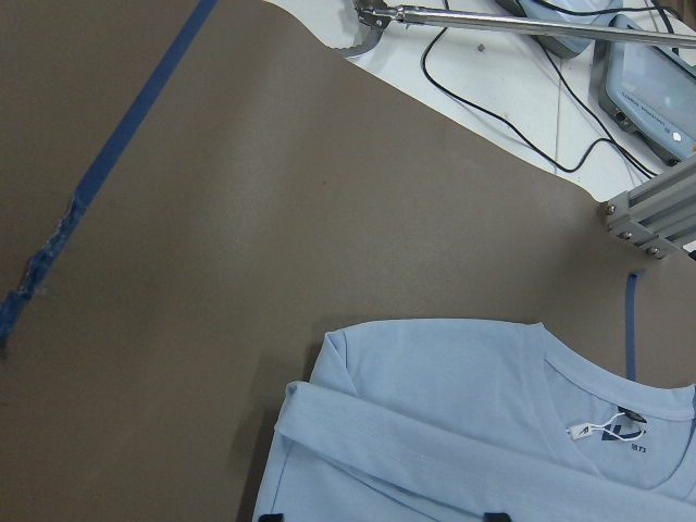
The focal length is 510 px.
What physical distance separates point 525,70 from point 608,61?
0.162m

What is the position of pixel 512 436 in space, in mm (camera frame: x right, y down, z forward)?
(105, 111, 324)

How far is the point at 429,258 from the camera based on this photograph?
351mm

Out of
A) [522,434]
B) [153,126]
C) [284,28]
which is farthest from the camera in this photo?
[284,28]

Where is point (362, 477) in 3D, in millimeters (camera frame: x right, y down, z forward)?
(8, 117, 275)

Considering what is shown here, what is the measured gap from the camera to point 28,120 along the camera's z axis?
0.890 ft

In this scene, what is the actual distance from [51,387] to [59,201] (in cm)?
9.6

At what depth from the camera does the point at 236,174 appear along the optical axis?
31.2 cm

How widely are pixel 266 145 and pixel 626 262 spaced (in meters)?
0.324

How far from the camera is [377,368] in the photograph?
303mm

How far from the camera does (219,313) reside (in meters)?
0.276

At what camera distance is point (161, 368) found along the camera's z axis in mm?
253

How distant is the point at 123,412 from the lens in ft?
0.783

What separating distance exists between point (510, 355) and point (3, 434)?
291 mm

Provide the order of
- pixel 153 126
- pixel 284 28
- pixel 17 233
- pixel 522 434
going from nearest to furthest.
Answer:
pixel 17 233 < pixel 153 126 < pixel 522 434 < pixel 284 28

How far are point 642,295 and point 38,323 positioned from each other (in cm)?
44.2

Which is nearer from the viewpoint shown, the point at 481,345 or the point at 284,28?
the point at 481,345

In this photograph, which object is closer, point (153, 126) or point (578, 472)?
point (153, 126)

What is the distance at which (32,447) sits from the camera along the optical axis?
8.63 inches

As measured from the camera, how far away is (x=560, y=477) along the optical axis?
1.073 feet

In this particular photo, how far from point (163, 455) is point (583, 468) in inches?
10.56

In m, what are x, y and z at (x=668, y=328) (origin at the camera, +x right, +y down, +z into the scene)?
(0.273, 0.056, 0.431)

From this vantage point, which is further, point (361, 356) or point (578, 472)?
point (578, 472)
